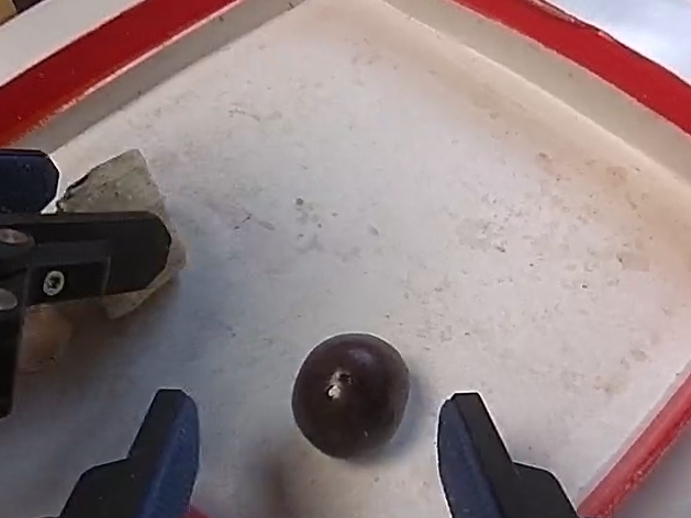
(1) Splitting the picture with one vertical line so the beige ridged chunk located at (x=121, y=183) and the dark purple round fruit located at (x=352, y=394) land on different sides, which side gets the dark purple round fruit located at (x=352, y=394): left or right?
Solution: Right
(2) If the photo were cut along a vertical line running between the beige ridged chunk located at (x=121, y=183) and the dark purple round fruit located at (x=352, y=394), which piece would hold the beige ridged chunk located at (x=121, y=183), the right or left one?
Solution: Left
